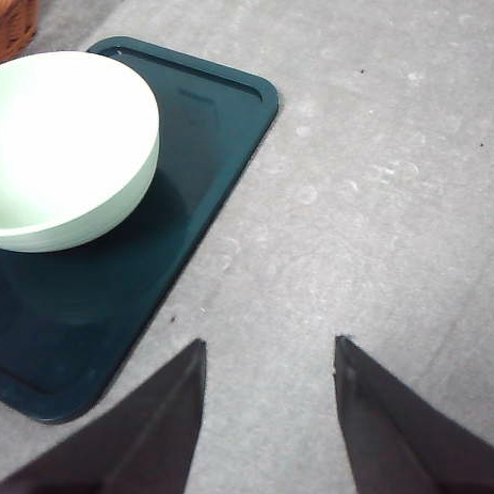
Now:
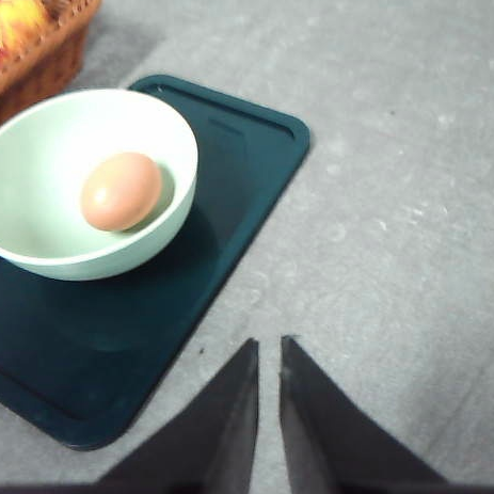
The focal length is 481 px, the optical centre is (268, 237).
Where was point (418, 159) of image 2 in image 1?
[389, 118]
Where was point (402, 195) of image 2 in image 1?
[373, 155]
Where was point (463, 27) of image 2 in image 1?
out of view
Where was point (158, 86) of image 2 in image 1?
[117, 49]
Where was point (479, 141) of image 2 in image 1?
[449, 97]
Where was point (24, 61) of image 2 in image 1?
out of view
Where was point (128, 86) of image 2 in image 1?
[86, 50]
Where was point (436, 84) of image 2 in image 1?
[406, 41]
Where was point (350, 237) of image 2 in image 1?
[321, 199]
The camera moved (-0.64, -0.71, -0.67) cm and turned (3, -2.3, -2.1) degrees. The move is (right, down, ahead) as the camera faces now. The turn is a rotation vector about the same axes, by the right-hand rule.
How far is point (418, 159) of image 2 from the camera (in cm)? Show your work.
Same point in image 1: (389, 118)
Lens distortion: small
Corrected for the turn = (389, 118) rotated by (-3, 2.3, 2.1) degrees = (412, 148)
Disparity in y = 148 - 159 = -11 px
Pixels from centre = 148 - 237 = -89 px
Depth = (focal length * move down - pixels from centre * move ahead) / disparity = (481 * (-0.71) - (-89) * (-0.67)) / (-11) = (-341.51 - 59.63) / (-11) = -401.14 / (-11) = 36.5 cm
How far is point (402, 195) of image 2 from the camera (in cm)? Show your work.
Same point in image 1: (373, 155)
Lens distortion: small
Corrected for the turn = (373, 155) rotated by (-3, 2.3, 2.1) degrees = (395, 184)
Disparity in y = 184 - 195 = -11 px
Pixels from centre = 184 - 237 = -53 px
Depth = (focal length * move down - pixels from centre * move ahead) / disparity = (481 * (-0.71) - (-53) * (-0.67)) / (-11) = (-341.51 - 35.51) / (-11) = -377.02 / (-11) = 34.3 cm
